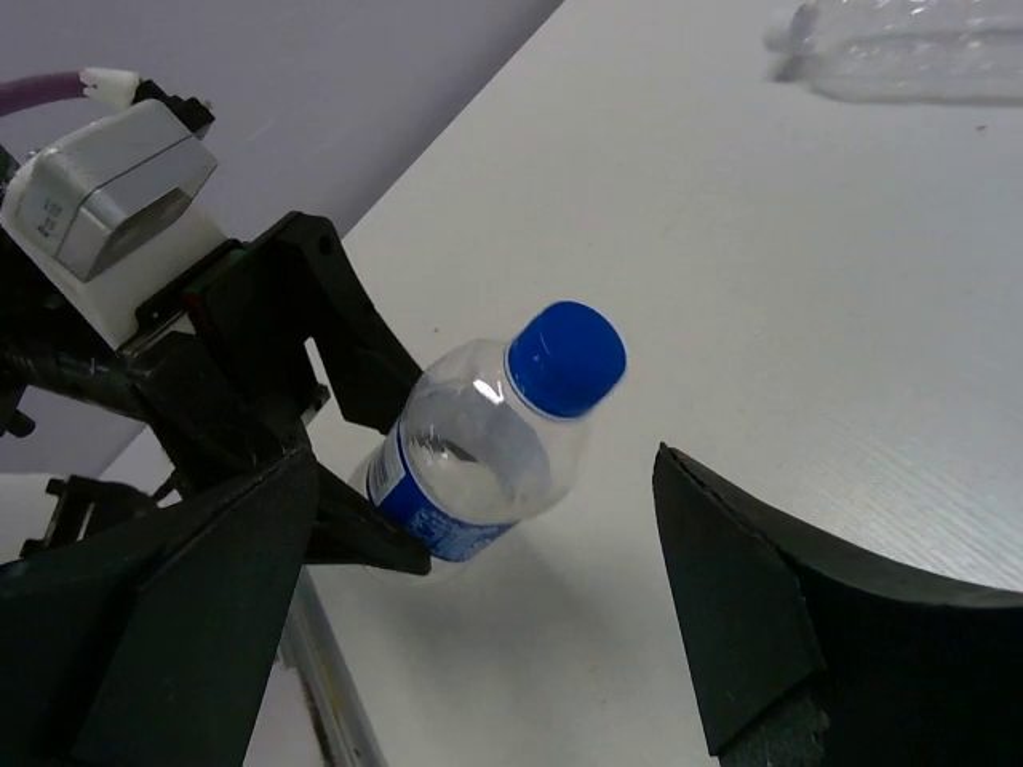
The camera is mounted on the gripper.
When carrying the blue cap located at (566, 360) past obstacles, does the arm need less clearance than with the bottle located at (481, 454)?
yes
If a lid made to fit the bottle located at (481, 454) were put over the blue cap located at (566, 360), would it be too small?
no
